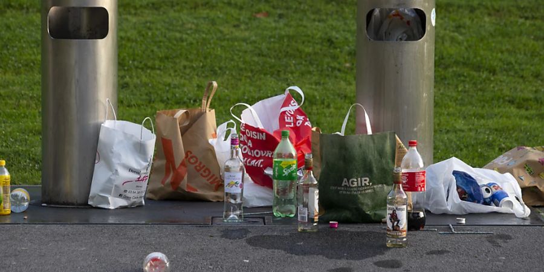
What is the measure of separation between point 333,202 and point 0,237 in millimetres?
1939

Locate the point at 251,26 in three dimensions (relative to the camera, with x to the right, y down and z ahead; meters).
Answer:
(-0.27, -1.46, 20.95)

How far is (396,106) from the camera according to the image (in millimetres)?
9930

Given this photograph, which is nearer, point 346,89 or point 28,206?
point 28,206

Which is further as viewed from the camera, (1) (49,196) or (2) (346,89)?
(2) (346,89)

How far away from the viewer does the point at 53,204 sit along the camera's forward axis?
32.4ft

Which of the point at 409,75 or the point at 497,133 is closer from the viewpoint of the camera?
the point at 409,75

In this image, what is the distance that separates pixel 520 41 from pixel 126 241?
1323 centimetres

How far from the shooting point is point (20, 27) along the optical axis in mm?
20172

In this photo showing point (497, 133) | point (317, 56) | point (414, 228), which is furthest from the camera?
point (317, 56)

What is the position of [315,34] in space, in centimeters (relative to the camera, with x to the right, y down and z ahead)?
(58, -134, 2055)

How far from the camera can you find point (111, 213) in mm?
9484

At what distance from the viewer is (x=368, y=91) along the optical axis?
1005 cm

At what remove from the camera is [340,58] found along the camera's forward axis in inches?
763

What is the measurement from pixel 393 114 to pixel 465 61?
9.67 metres

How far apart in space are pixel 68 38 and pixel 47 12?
0.49 meters

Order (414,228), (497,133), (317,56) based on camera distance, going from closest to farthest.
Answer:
(414,228) → (497,133) → (317,56)

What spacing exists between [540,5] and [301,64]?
211 inches

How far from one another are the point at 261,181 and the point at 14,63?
29.4ft

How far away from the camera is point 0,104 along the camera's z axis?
16375 mm

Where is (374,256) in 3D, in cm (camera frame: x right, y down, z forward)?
(51, 60, 781)

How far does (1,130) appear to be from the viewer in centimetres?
1457

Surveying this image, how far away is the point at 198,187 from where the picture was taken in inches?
401
